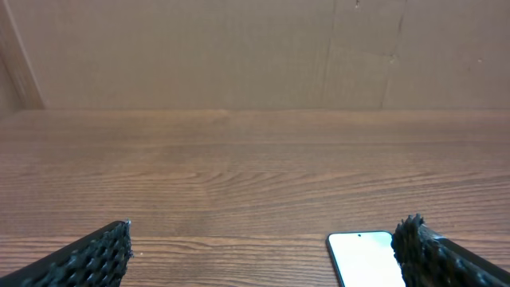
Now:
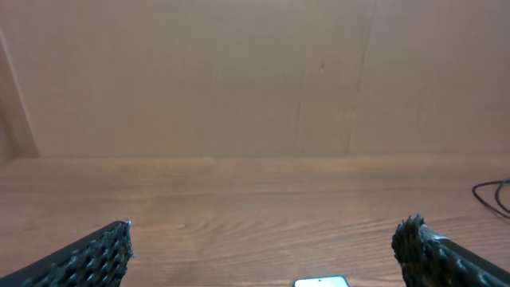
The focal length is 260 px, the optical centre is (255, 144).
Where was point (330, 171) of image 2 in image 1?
[363, 124]
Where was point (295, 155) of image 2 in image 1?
[321, 108]
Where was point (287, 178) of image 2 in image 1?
[313, 131]
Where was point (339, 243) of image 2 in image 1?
[381, 197]
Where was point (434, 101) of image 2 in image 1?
[496, 42]
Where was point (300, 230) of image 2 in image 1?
[332, 182]
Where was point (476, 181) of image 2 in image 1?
out of view
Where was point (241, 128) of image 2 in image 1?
[260, 76]
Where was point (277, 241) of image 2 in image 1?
[305, 193]
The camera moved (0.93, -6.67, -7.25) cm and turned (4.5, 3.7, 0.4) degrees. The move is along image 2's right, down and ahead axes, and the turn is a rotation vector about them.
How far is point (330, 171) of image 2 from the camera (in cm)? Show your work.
Match in image 1: (363, 124)
Lens distortion: small
Corrected for the turn = (363, 124) rotated by (-4.5, -3.7, -0.4) degrees = (343, 144)
Disparity in y = 144 - 171 = -27 px
Pixels from centre = 144 - 144 = 0 px
Depth = (focal length * move down - pixels from centre * move ahead) / disparity = (260 * (-6.67) - 0 * (-7.25)) / (-27) = (-1734.2 - 0) / (-27) = -1734.2 / (-27) = 64.2 cm
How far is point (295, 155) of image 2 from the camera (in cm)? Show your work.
Match in image 1: (321, 108)
Lens distortion: small
Corrected for the turn = (321, 108) rotated by (-4.5, -3.7, -0.4) degrees = (303, 129)
Disparity in y = 129 - 155 = -26 px
Pixels from centre = 129 - 144 = -15 px
Depth = (focal length * move down - pixels from centre * move ahead) / disparity = (260 * (-6.67) - (-15) * (-7.25)) / (-26) = (-1734.2 - 108.75) / (-26) = -1842.95 / (-26) = 70.9 cm
